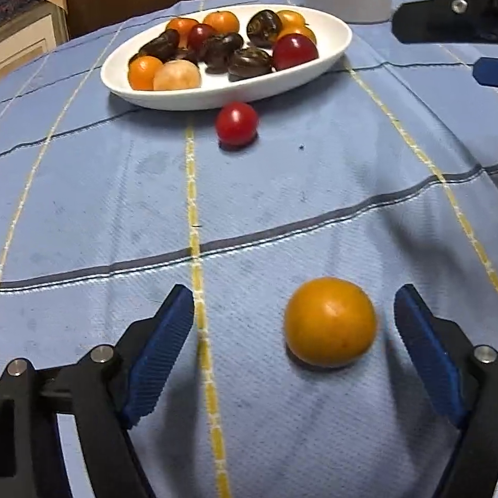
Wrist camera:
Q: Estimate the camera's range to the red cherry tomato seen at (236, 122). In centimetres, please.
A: 20.4 centimetres
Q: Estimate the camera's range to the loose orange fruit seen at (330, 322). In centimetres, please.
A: 10.6 centimetres
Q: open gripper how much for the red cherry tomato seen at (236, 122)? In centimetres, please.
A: 2.9 centimetres
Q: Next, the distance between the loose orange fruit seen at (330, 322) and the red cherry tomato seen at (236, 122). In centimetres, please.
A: 14.5 centimetres
